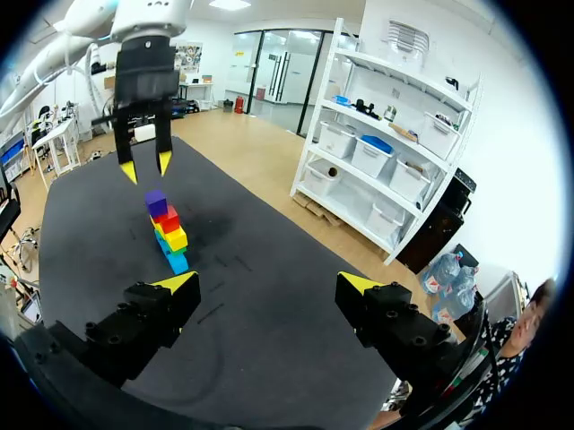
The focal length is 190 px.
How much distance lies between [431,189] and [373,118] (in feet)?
2.582

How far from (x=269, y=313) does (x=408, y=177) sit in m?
1.267

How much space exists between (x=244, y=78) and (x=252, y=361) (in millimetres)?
4650

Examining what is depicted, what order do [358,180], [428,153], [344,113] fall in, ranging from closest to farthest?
1. [428,153]
2. [344,113]
3. [358,180]

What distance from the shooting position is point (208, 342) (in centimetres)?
23.4

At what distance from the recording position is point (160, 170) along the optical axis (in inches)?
9.16

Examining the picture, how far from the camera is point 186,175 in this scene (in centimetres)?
56.6

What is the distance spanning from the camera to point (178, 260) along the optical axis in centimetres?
30.5

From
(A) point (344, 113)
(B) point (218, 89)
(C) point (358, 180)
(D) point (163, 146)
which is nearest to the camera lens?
(D) point (163, 146)

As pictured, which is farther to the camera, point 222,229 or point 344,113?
point 344,113

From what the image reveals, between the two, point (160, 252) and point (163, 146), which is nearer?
point (163, 146)

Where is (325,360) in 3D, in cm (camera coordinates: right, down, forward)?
(8.6, 26.1, 23.8)

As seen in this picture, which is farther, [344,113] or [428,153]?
[344,113]

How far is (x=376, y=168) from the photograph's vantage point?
3.989 ft

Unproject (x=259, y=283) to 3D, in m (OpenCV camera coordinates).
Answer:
(-0.029, 0.144, 0.344)

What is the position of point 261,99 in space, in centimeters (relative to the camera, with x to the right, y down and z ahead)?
(-29.0, -237.1, 364.1)

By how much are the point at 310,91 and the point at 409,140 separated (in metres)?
2.469

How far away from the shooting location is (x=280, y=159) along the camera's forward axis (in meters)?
2.426

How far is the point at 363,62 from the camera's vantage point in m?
1.049

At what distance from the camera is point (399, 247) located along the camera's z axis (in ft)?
4.122

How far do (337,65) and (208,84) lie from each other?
3333 millimetres

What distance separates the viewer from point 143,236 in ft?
1.168

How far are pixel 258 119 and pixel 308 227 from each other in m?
3.097
